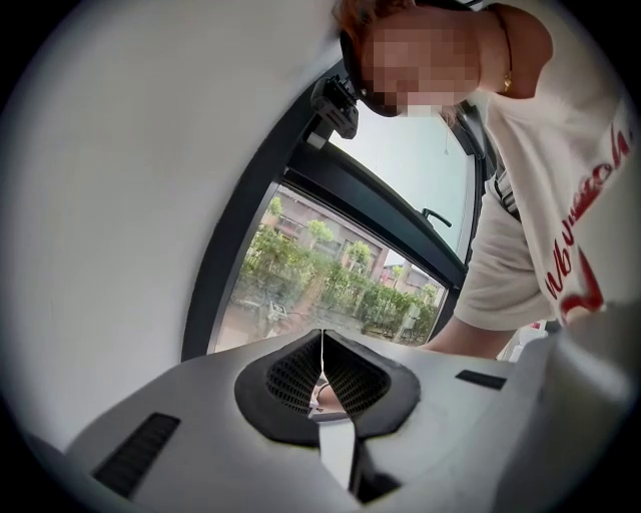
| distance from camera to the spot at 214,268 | 20 centimetres. |
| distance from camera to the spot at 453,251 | 48 centimetres. |
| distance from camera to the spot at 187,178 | 13 centimetres. |
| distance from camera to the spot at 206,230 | 18 centimetres. |
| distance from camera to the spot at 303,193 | 36 centimetres. |
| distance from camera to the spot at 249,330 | 40 centimetres. |
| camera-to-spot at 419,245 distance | 42 centimetres. |
